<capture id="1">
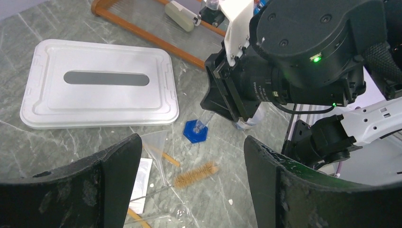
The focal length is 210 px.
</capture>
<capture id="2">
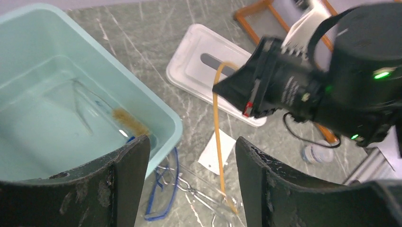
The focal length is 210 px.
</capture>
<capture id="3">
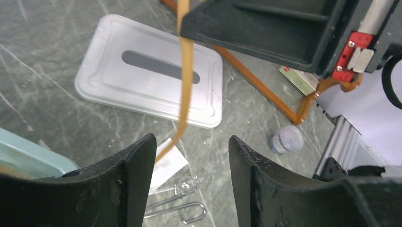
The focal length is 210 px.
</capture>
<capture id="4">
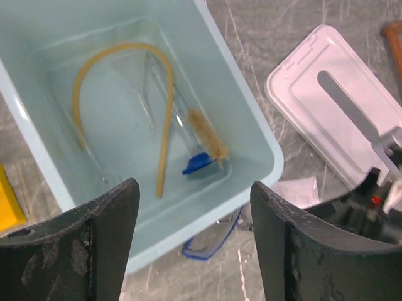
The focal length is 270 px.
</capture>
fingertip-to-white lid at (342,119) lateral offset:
right by 25.2 centimetres
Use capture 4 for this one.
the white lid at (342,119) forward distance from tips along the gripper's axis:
27.7 centimetres
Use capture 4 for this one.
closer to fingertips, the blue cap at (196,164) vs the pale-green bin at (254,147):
the pale-green bin
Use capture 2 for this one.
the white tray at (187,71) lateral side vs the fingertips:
left
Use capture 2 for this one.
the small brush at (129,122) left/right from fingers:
left by 12.6 centimetres
